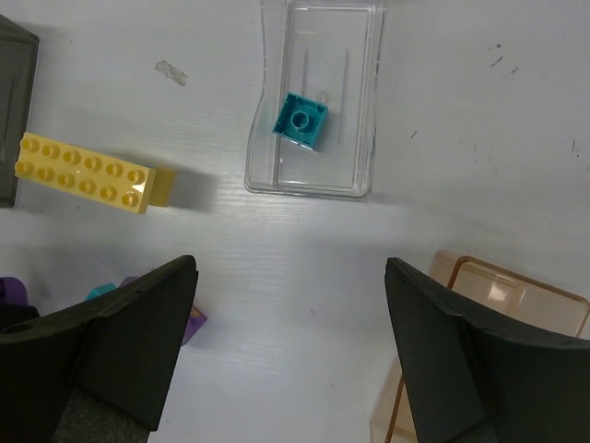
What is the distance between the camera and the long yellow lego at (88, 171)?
I'd estimate 24.0 cm.
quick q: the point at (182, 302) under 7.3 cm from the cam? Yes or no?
no
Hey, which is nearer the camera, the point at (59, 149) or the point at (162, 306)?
the point at (162, 306)
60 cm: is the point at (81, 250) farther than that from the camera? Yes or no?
no
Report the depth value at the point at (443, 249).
It's roughly 27.8 cm from the lens.
